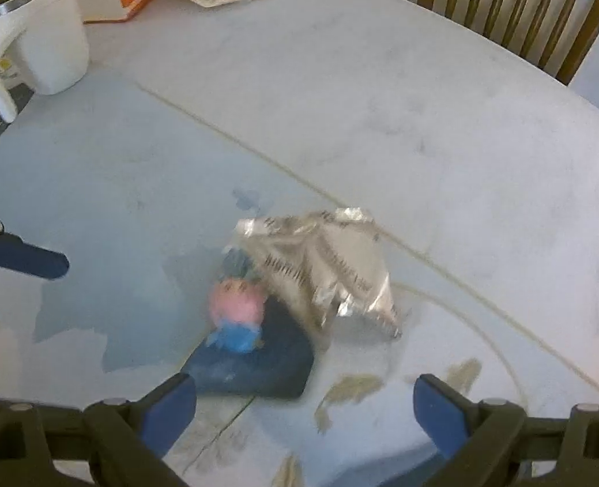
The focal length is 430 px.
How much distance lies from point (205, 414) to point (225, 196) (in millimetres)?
151

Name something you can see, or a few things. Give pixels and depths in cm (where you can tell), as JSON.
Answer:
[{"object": "pink-and-blue pig toy", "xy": [236, 314], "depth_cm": 24.7}, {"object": "white jug", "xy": [39, 40]}, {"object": "crumpled silver foil packet", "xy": [324, 267]}]

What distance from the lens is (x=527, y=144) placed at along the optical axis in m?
0.346

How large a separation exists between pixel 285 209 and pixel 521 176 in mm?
201

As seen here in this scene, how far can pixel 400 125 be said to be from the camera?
0.349 m

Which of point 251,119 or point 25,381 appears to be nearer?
point 25,381

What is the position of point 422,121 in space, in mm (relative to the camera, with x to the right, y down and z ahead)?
(105, -107, 352)

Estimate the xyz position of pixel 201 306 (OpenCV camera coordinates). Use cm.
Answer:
(-6.1, 3.9, 26.1)

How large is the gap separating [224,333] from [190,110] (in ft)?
0.646

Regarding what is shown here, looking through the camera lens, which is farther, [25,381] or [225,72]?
[225,72]

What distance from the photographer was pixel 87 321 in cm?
24.7

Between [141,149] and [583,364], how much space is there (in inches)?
14.44

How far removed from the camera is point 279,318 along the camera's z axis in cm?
25.9

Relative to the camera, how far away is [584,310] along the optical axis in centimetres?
26.5

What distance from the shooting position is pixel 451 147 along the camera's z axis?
338 mm

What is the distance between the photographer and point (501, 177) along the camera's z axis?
32.5 cm

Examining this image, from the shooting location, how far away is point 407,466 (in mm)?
217
